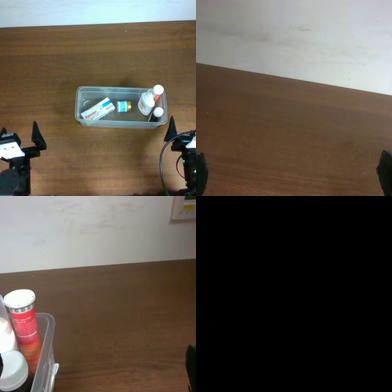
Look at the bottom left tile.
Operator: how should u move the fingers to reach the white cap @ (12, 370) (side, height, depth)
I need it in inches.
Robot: left 2.5 in; down 2.0 in; forward 1.5 in
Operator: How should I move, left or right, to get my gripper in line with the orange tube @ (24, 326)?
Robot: left
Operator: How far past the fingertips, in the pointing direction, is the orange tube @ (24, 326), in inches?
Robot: 3.9 in
